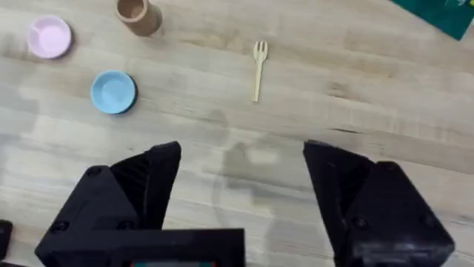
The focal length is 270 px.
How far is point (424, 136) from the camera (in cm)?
49.1
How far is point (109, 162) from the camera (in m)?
0.489
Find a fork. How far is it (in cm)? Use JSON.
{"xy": [261, 50], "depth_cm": 49.5}
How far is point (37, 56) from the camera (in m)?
0.497
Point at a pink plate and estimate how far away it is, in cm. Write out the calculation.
Pixel: (49, 34)
Edges: (27, 37), (71, 37)
Apparent size = 71 - 27 = 44 px
Physical size ≈ 8.0 cm
Depth = focal length · physical size / apparent size = 270 · 8.0 / 44 = 49.1 cm
